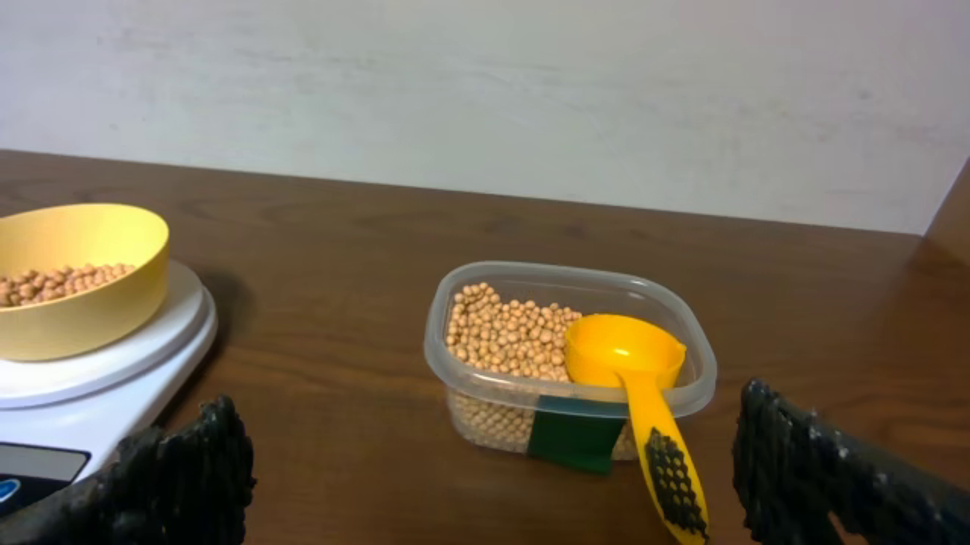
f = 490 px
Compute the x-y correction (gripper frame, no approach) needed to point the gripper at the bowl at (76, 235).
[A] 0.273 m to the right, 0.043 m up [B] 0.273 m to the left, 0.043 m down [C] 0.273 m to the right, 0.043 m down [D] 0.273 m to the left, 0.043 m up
B
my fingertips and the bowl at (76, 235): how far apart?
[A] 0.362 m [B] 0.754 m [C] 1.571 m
A
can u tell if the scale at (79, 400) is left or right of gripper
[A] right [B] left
B
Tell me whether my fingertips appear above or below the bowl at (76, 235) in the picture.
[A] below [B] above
A
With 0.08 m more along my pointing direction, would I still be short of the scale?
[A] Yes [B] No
A
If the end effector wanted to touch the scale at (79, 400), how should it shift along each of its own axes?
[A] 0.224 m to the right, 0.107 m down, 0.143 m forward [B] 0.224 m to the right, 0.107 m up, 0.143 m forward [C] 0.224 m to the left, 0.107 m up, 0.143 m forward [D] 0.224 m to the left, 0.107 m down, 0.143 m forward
D
